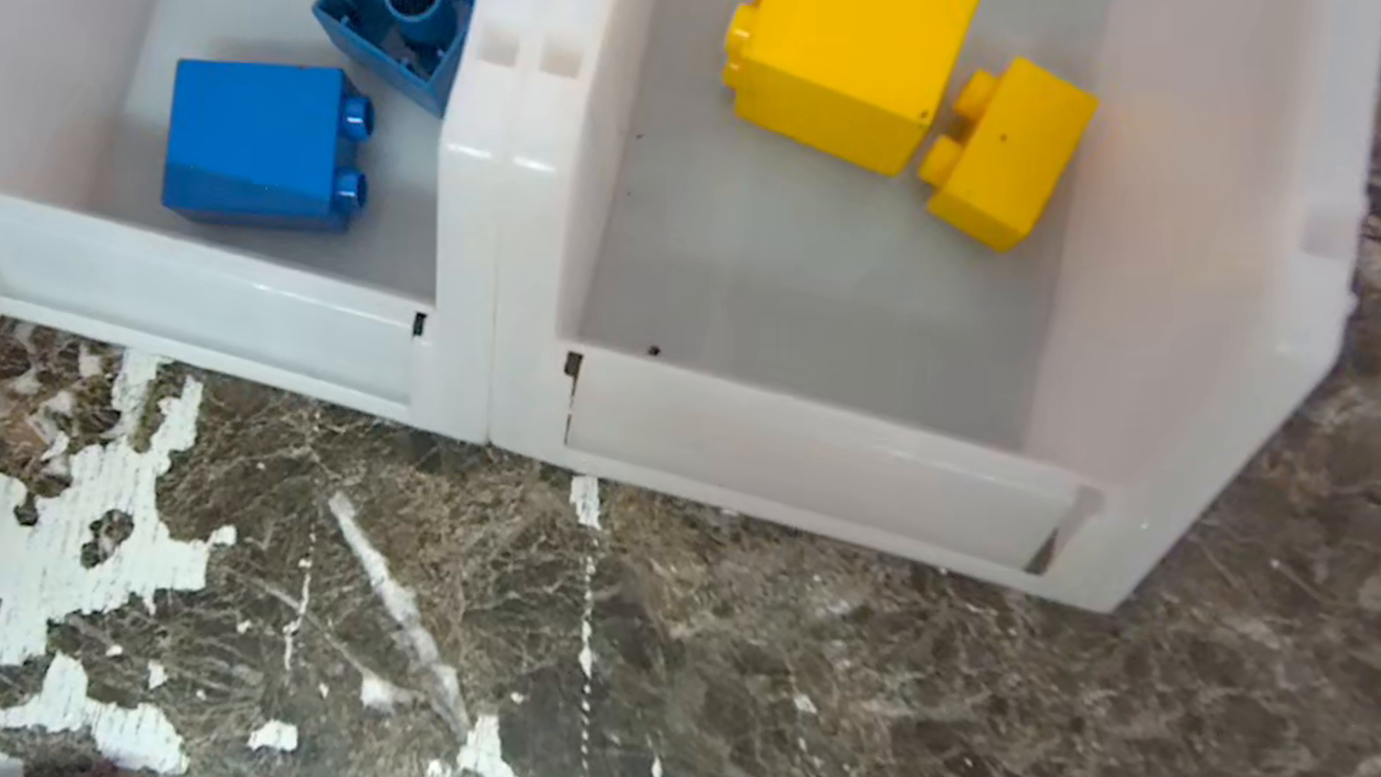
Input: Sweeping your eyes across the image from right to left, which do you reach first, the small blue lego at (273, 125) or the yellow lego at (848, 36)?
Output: The yellow lego
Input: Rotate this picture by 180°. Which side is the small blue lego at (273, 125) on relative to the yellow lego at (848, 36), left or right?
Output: Right
